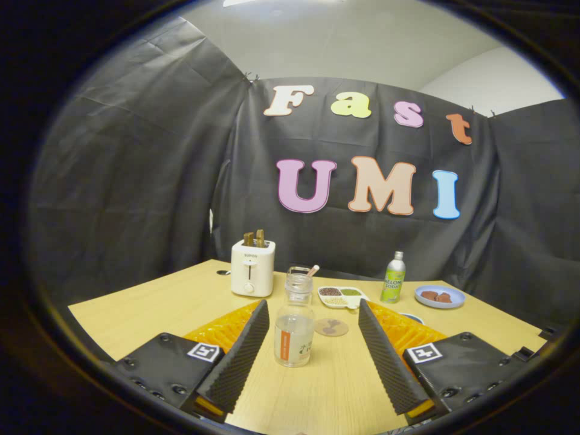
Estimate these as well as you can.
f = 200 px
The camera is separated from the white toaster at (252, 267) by 51 cm.
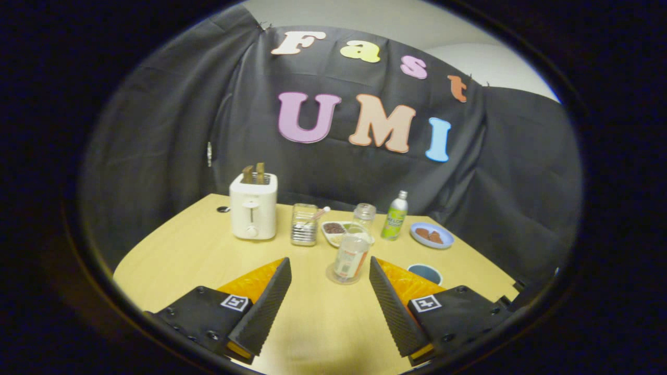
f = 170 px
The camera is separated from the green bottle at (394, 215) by 51 cm.
